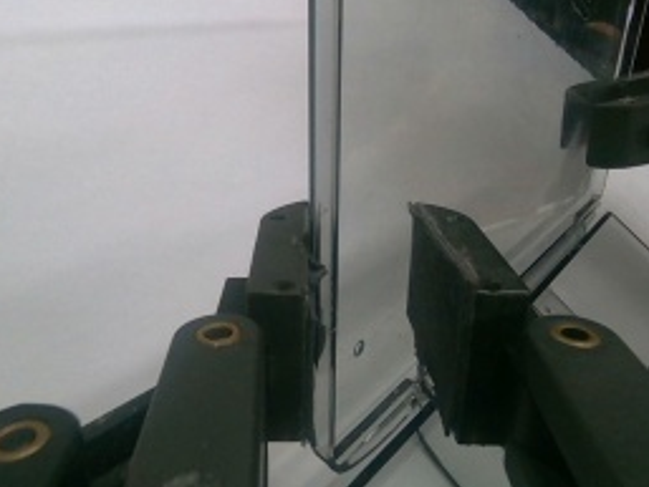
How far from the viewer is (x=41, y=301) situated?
0.464ft

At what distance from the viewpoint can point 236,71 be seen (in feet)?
0.807

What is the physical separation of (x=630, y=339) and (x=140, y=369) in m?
0.225

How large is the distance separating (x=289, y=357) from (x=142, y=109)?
0.154 metres

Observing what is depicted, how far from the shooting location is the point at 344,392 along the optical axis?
9.5cm

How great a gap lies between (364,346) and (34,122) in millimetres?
141

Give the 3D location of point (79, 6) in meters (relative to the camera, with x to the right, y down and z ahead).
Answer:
(-0.102, -0.098, 0.223)

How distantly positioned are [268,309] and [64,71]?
0.163 m

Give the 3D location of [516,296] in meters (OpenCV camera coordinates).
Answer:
(0.026, 0.007, 0.076)

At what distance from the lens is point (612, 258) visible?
30.2 cm

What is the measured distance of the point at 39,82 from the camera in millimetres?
188

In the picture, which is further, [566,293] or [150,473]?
[566,293]

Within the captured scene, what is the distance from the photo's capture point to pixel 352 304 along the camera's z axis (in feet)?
0.307

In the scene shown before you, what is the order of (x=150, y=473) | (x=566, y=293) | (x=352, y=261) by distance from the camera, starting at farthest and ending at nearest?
1. (x=566, y=293)
2. (x=352, y=261)
3. (x=150, y=473)

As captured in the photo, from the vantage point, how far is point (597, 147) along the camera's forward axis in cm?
20.0

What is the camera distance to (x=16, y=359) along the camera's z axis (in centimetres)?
12.9

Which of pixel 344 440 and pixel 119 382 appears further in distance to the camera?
pixel 119 382

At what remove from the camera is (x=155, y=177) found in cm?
18.5

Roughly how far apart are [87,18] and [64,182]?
0.302 ft

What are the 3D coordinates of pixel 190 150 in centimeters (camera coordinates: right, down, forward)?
(-5.0, -3.5, 20.2)

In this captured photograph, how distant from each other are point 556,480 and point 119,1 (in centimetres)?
24.8

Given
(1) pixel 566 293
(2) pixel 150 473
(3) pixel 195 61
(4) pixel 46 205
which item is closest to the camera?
(2) pixel 150 473

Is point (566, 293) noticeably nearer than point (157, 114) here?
No
